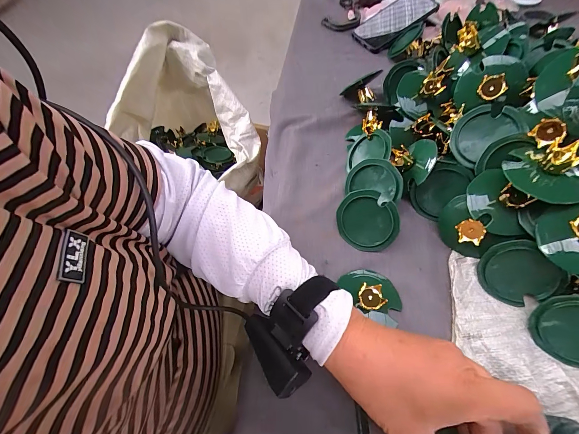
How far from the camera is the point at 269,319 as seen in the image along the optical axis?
25.0cm

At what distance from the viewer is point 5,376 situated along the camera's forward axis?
0.492 feet

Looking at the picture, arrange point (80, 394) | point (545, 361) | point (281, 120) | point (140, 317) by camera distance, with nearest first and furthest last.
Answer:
point (80, 394) → point (140, 317) → point (545, 361) → point (281, 120)

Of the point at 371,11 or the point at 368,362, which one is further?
the point at 371,11

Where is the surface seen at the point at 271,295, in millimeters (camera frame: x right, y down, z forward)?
(-15, 65, 231)

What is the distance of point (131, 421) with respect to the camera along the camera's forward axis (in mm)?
223

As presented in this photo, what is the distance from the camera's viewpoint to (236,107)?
0.587 meters

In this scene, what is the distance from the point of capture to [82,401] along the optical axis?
7.01 inches

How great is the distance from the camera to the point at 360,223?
0.346 meters

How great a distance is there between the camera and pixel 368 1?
0.633 m

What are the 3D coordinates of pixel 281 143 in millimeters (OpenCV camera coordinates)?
(-14, -125, 475)

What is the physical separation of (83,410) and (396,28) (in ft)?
2.683

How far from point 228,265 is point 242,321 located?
0.223 meters

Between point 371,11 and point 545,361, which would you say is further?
point 371,11

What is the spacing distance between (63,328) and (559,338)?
0.432m

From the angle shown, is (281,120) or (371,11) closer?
(281,120)

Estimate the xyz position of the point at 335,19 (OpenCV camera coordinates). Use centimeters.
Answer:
(10.1, -43.6, 61.8)

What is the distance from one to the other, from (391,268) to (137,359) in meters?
0.277

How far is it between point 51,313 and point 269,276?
0.142m

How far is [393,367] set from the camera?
0.624ft

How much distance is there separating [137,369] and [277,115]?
43.2 centimetres

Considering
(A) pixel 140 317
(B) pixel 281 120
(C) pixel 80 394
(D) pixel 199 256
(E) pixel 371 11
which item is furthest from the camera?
(E) pixel 371 11

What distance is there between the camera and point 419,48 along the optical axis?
0.519 m
